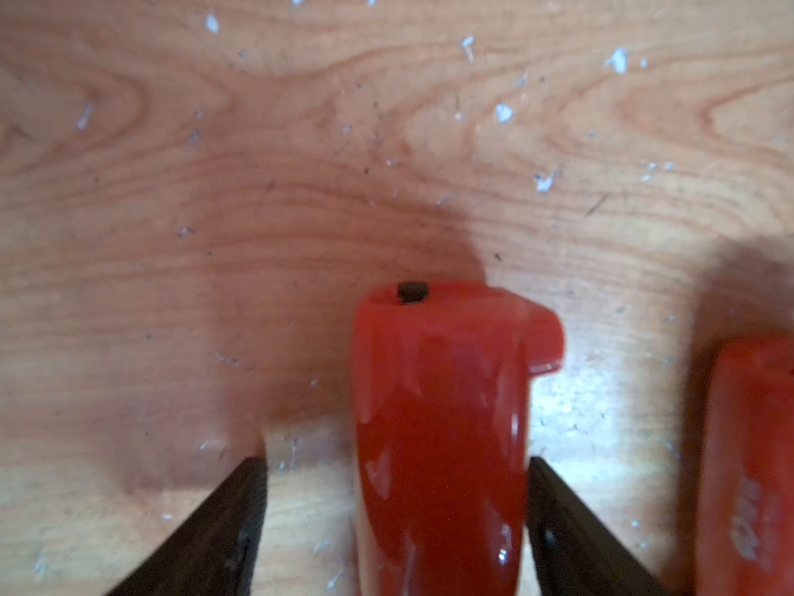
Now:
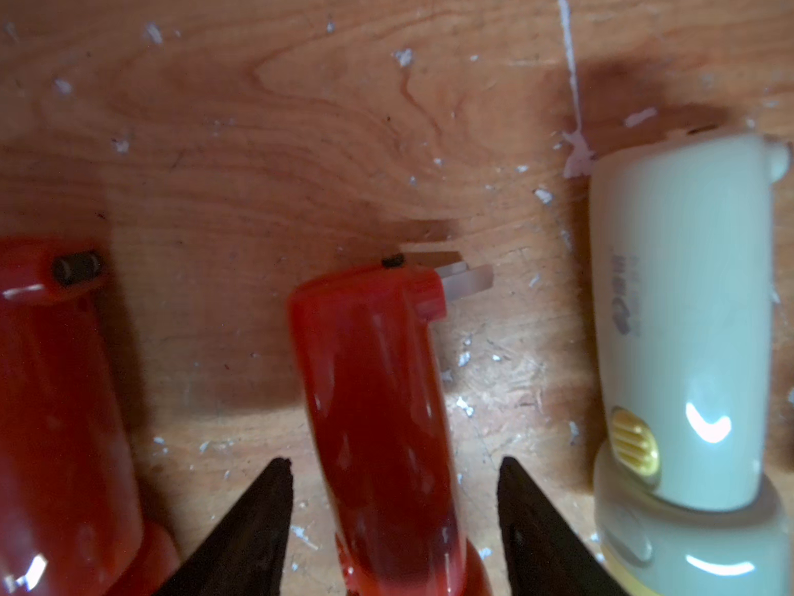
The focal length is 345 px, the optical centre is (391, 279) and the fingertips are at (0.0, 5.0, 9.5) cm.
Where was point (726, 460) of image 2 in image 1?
out of view
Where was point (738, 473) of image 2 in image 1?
out of view
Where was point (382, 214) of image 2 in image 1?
[788, 278]
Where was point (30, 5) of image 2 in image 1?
[497, 20]
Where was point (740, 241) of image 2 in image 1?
out of view
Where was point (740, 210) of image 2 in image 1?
out of view
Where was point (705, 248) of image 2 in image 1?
out of view
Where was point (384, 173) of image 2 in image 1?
out of view
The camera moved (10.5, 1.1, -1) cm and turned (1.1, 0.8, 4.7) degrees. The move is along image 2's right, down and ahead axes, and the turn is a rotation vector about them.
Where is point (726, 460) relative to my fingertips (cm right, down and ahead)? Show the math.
Match in image 1: out of view, so can't triangulate
Estimated depth ≈ 8.9 cm
Right of the camera ≈ 8.6 cm
Down from the camera ≈ 4.4 cm
Offset = (right, down, depth) - fingertips = (8.6, 4.4, 8.9) - (0.0, 5.0, 9.5) = (8.6, -0.6, -0.6) cm
Between the fingers? no
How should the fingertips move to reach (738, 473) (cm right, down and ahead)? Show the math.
Match in image 1: out of view, so can't triangulate
Estimated depth ≈ 8.9 cm
Right of the camera ≈ 9.0 cm
Down from the camera ≈ 4.7 cm
Offset = (right, down, depth) - fingertips = (9.0, 4.7, 8.9) - (0.0, 5.0, 9.5) = (9.0, -0.3, -0.6) cm
Between the fingers? no
